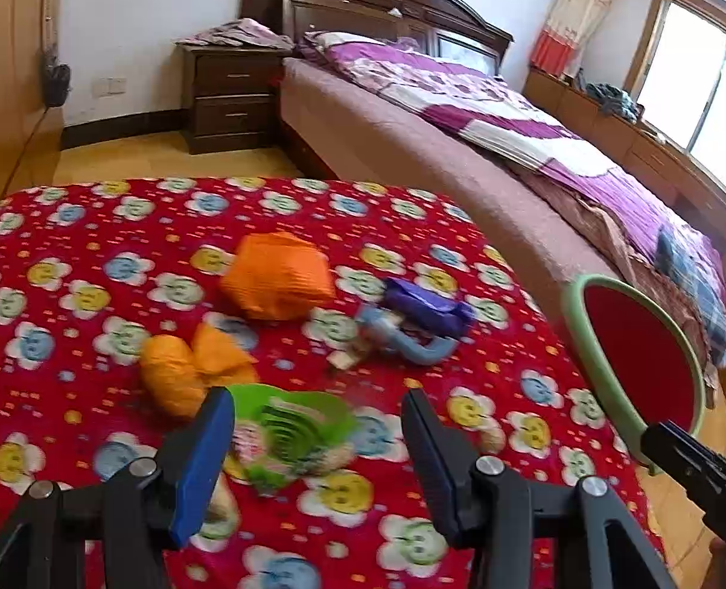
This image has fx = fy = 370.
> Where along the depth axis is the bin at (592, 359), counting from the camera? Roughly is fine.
281 mm.
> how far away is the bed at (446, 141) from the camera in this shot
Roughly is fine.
1011 mm.
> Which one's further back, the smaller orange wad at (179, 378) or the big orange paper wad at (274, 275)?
The big orange paper wad.
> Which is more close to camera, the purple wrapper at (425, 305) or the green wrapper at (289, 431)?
The green wrapper.
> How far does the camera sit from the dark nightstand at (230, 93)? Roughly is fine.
1387 mm.
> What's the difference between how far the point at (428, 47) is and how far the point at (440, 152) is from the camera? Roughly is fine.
1031 mm.
